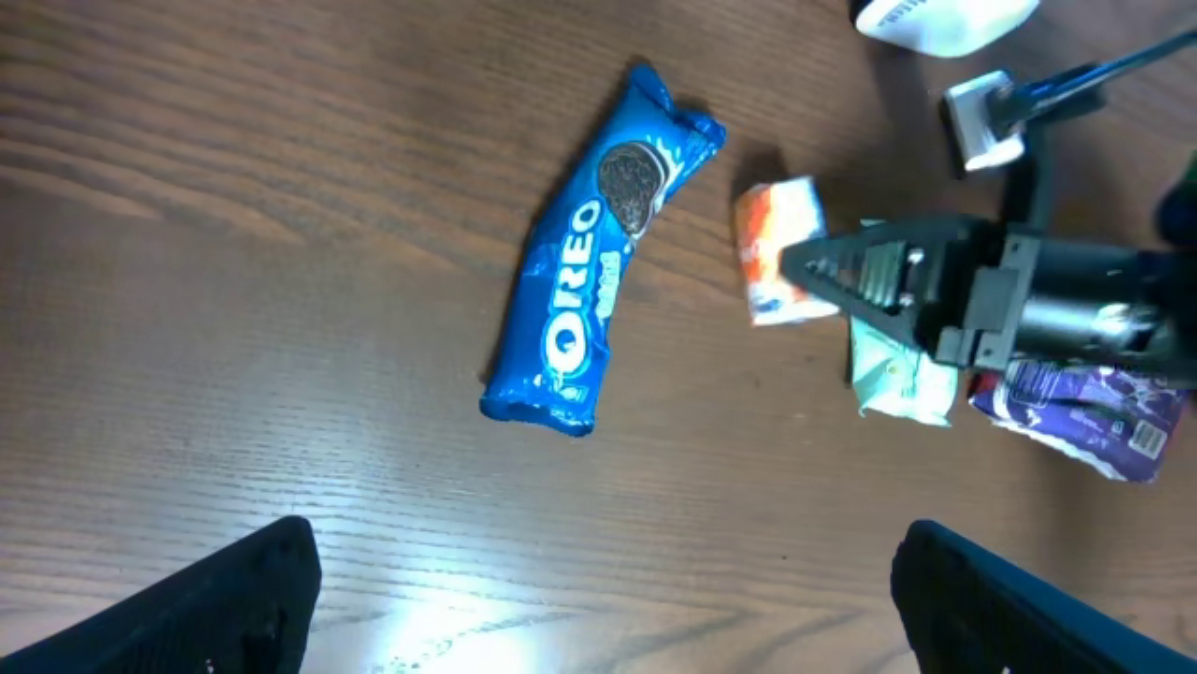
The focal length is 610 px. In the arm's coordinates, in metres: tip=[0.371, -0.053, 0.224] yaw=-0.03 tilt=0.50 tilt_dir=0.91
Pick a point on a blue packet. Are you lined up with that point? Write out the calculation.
Blue packet: at (659, 141)
Going straight down, the gripper lands at: (463, 377)
Error right in the image ≈ 0.092 m
Error up in the image ≈ 0.120 m
Image right, in the arm's axes = (cos(yaw), sin(yaw)) = (cos(-0.03), sin(-0.03)) = (1.000, -0.030)
Image up, in the arm's axes = (-sin(yaw), cos(yaw)) = (0.030, 1.000)
Move = error right × image right + error up × image up = 0.092 × (1.000, -0.030) + 0.120 × (0.030, 1.000) = (0.096, 0.117) m
New position = tip + move = (0.371, -0.053) + (0.096, 0.117) = (0.467, 0.064) m
Length of the move = √(0.096² + 0.117²) = 0.151 m
Lined up (within 0.02 m)? 0.151 ≥ 0.02, so no
